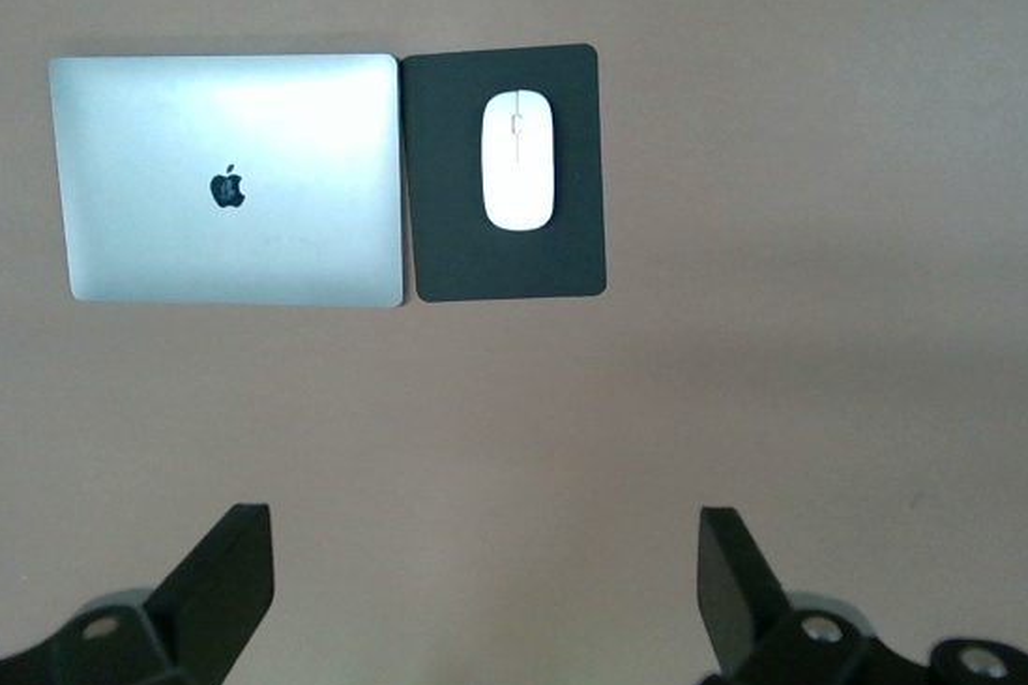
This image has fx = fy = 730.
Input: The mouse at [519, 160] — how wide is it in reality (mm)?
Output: 58 mm
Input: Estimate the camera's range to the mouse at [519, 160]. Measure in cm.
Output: 58.9 cm
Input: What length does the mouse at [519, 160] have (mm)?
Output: 114 mm
